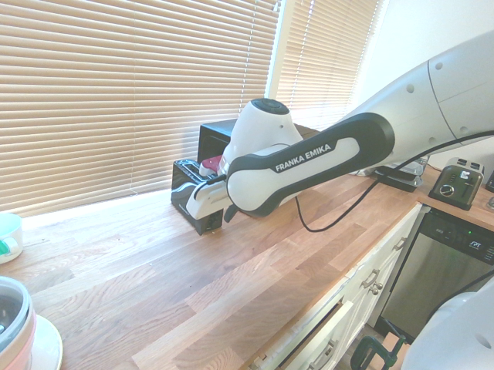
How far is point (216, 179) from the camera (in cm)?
58.7
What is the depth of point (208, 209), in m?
0.620
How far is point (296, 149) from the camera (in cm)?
40.4
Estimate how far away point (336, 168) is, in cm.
38.1
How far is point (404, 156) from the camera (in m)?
0.371
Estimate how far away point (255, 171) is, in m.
0.442
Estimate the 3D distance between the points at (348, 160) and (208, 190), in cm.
29.1
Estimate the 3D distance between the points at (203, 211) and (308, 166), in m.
0.280
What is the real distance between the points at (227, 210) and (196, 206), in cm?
17.2
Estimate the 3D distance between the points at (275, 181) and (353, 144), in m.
0.116
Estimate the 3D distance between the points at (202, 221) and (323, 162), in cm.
36.1
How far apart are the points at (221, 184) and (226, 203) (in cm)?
6.9
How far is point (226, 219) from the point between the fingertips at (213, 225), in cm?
4.0
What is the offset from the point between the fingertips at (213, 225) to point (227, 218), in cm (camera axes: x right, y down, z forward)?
3.3, -1.5, 1.9
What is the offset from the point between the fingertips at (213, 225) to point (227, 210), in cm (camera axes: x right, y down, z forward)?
3.3, -3.7, 1.0
